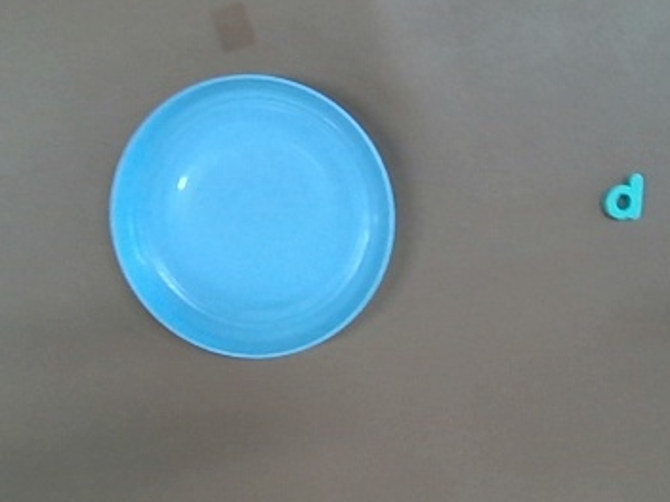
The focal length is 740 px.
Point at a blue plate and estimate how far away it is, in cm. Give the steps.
Position in the image: (251, 210)
Opposite edges: (111, 216), (394, 216)
Size in the image = 394 - 111 = 283 px
True size ≈ 19.6 cm
Distance from the camera = focal length * true size / size in the image = 740 * 19.6 / 283 = 51.3 cm
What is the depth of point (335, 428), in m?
0.564
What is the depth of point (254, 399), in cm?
56.1
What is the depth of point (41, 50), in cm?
51.8
